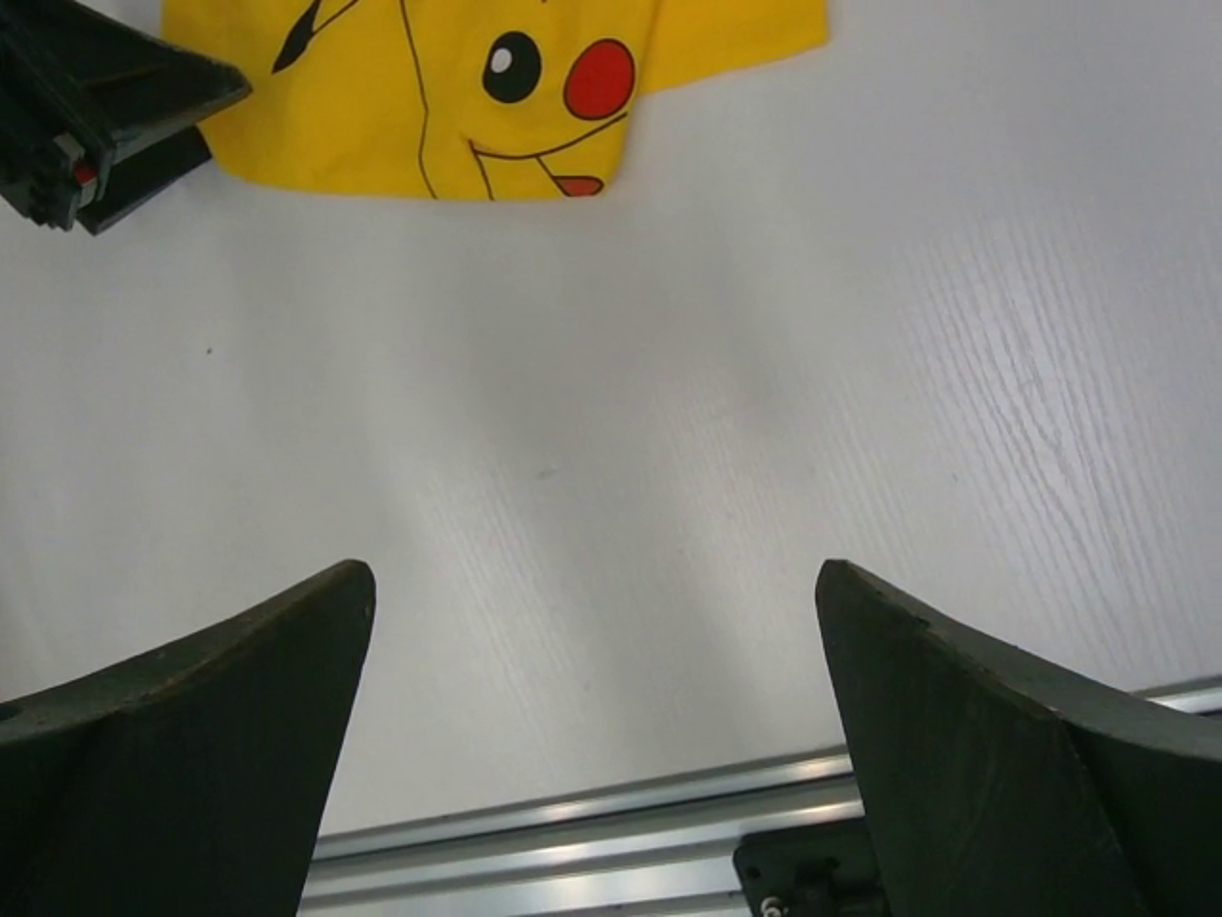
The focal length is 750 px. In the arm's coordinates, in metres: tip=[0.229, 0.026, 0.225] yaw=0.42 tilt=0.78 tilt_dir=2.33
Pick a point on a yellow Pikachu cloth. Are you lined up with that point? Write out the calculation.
Yellow Pikachu cloth: at (468, 100)
Spot straight below the gripper: (740, 445)
Gap right in the picture ~ -0.133 m
Gap up in the picture ~ 0.161 m
Picture right, in the arm's axes = (cos(yaw), sin(yaw)) = (cos(0.42), sin(0.42)) = (0.913, 0.408)
Picture up, in the arm's axes = (-sin(yaw), cos(yaw)) = (-0.408, 0.913)
Move = gap right * picture right + gap up * picture up = -0.133 * (0.913, 0.408) + 0.161 * (-0.408, 0.913) = (-0.187, 0.093) m
Goal = tip + move = (0.229, 0.026) + (-0.187, 0.093) = (0.042, 0.119) m
Distance to move = sqrt((-0.187)**2 + 0.093**2) = 0.209 m
Lined up (within 0.02 m)? 0.209 >= 0.02, so no
